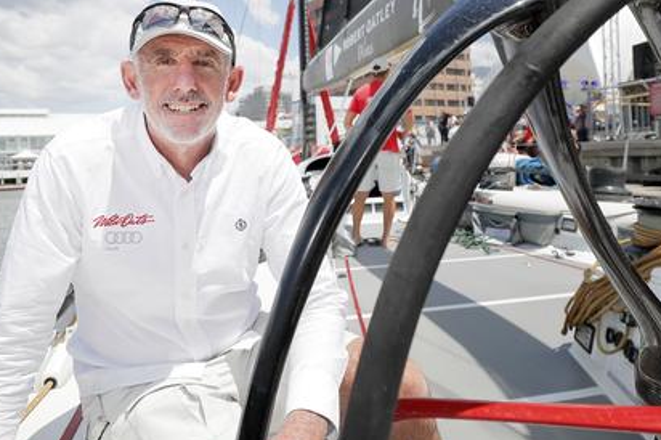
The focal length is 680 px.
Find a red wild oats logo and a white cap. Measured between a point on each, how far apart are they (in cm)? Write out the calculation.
Red wild oats logo: at (122, 220), depth ≈ 114.0 cm
White cap: at (183, 26), depth ≈ 118.0 cm
Gap across the image ≈ 34.8 cm
Depth gap = 118.0 − 114.0 = 4.0 cm
Distance = √(gap across the image² + depth gap²) = √(34.8² + 4.0²) = 35.0 cm
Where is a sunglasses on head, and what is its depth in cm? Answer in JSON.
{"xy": [190, 16], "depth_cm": 119.8}
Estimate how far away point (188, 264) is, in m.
1.173
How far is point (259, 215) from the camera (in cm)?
124.3
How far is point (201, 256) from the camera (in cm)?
117.8
